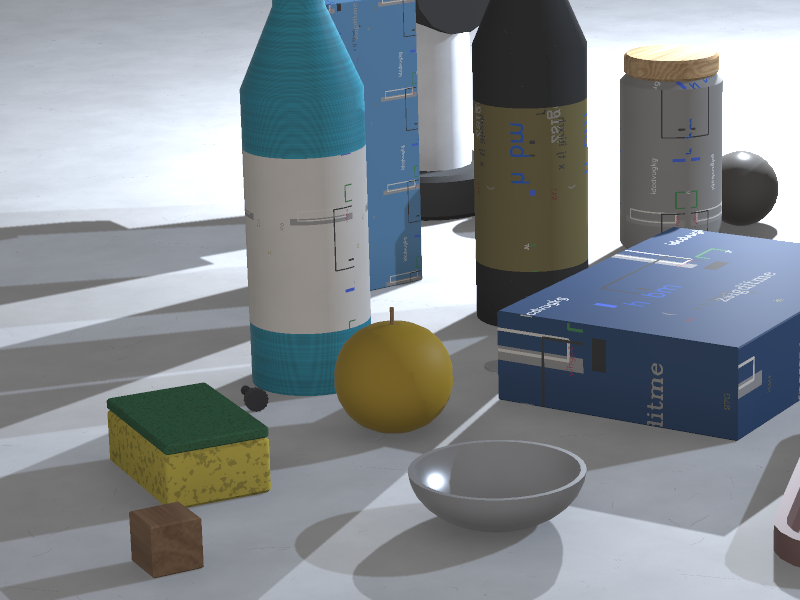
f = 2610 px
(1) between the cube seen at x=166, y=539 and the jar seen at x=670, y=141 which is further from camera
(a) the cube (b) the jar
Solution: (b) the jar
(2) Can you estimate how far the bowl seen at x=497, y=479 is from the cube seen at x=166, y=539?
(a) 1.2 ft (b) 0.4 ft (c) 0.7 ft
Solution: (c) 0.7 ft
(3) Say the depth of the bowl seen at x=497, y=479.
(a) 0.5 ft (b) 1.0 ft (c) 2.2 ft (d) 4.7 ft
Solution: (d) 4.7 ft
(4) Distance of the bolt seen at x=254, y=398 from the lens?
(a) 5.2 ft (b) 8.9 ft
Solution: (a) 5.2 ft
